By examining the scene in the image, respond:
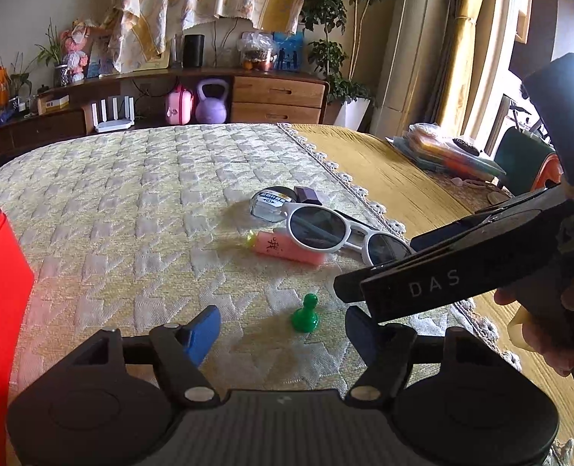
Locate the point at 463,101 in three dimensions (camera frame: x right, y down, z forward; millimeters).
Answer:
(1010, -764, 1269)

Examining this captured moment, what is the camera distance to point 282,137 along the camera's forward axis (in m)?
0.445

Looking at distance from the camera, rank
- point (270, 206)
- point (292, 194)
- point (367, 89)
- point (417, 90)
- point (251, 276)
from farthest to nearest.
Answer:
point (367, 89)
point (417, 90)
point (292, 194)
point (270, 206)
point (251, 276)

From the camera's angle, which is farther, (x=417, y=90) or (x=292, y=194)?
(x=417, y=90)

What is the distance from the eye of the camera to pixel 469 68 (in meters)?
1.161

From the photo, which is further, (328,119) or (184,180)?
(328,119)

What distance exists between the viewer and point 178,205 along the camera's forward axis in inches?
9.98

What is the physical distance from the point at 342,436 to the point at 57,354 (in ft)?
0.548

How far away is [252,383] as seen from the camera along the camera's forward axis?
5.23 inches

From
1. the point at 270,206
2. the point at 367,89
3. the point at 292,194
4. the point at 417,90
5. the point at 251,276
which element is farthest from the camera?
the point at 367,89

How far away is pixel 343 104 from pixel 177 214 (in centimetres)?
149.6

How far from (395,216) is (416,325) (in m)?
0.147

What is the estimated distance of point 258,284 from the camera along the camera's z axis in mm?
191

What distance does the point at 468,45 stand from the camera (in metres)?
1.080

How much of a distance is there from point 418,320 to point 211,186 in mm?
231

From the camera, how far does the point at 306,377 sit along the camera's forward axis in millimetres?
140

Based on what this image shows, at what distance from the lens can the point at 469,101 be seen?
4.212 feet

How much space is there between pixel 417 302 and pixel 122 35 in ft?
5.858

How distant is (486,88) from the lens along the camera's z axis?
1.216 metres

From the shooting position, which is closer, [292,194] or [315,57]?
[292,194]

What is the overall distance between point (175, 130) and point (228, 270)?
32.5 centimetres

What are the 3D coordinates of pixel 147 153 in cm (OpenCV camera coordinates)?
(-18.5, -10.8, 33.7)

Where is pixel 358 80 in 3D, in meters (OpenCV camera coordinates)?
(0.452, -0.962, 1.564)
